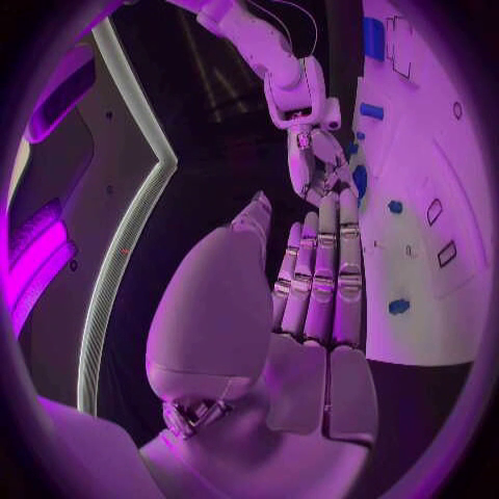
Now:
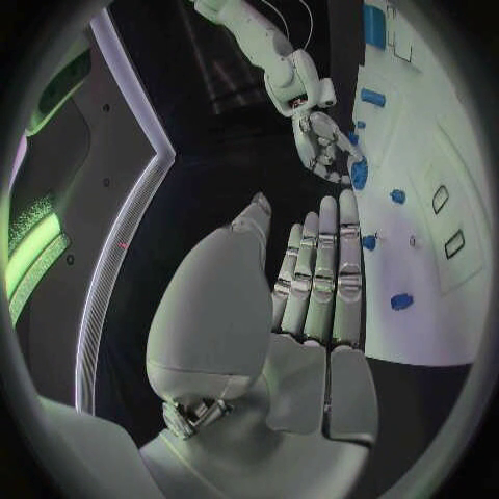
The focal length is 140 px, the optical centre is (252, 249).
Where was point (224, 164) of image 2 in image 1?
[225, 172]
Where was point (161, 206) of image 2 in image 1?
[164, 213]
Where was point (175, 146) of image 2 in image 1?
[177, 153]
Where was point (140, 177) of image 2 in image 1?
[143, 184]
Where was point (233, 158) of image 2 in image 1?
[234, 166]
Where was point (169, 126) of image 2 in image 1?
[171, 133]
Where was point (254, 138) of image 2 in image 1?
[255, 146]
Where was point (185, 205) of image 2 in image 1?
[187, 212]
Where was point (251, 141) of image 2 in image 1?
[252, 149]
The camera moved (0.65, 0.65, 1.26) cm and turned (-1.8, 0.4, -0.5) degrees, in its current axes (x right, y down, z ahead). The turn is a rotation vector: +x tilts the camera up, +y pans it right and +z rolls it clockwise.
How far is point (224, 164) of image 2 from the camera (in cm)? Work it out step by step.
Same point in image 1: (225, 172)
Lens distortion: too large to triangulate
Estimated depth ~ 103.8 cm
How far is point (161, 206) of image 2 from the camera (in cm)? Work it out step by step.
Same point in image 1: (164, 213)
Lens distortion: too large to triangulate
Estimated depth ~ 106.6 cm
